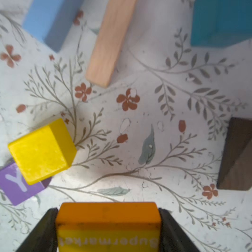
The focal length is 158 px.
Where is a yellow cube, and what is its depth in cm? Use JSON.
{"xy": [42, 151], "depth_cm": 9.9}
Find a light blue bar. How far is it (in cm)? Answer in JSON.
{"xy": [52, 15], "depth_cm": 8.6}
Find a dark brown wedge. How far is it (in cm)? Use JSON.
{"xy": [251, 152], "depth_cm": 11.5}
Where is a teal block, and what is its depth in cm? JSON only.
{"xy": [229, 17], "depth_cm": 8.7}
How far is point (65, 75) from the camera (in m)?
0.120
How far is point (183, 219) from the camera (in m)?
0.144
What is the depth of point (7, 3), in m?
0.110
